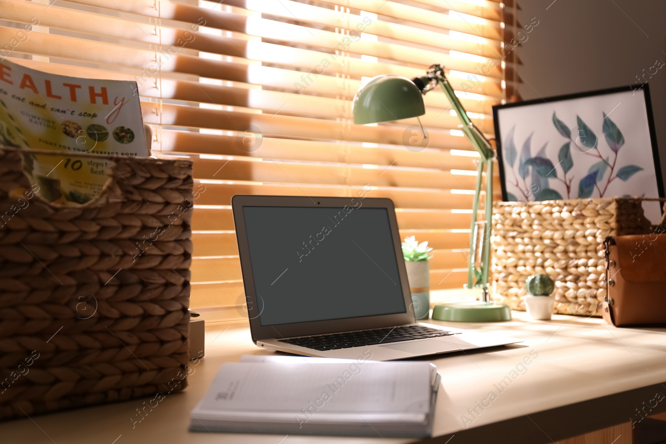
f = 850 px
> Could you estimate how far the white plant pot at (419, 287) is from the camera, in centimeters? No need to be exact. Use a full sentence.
In this image, the depth of the white plant pot at (419, 287) is roughly 145 cm.
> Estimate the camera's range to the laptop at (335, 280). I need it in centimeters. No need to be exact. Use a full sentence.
The distance from the camera to the laptop at (335, 280) is 130 cm.
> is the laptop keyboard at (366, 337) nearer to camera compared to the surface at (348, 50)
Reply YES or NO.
YES.
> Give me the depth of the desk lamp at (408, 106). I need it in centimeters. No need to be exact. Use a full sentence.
The camera sees the desk lamp at (408, 106) at a depth of 141 cm.
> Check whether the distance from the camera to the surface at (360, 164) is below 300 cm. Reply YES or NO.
YES.
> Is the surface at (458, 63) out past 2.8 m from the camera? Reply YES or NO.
NO.
